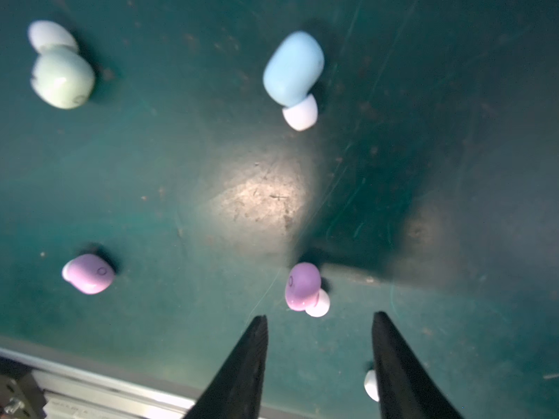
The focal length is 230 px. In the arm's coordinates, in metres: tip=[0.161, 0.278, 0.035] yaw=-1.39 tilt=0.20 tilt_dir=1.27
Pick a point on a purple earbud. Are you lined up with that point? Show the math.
Purple earbud: at (307, 297)
Spot straight below the gripper: (330, 287)
Error right in the picture ≈ -0.009 m
Error up in the picture ≈ 0.005 m (measured in the arm's xy plane; from this camera angle, the point appears below the landing spot)
Picture right, in the arm's axes = (cos(yaw), sin(yaw)) = (cos(-1.39), sin(-1.39)) = (0.180, -0.984)
Picture up, in the arm's axes = (-sin(yaw), cos(yaw)) = (0.984, 0.180)
Move = error right × picture right + error up × picture up = -0.009 × (0.180, -0.984) + 0.005 × (0.984, 0.180) = (0.003, 0.010) m
Target = tip + move = (0.161, 0.278) + (0.003, 0.010) = (0.164, 0.288) m
Length of the move = √(0.003² + 0.010²) = 0.010 m
Lined up (within 0.02 m)? 0.010 < 0.02, so yes
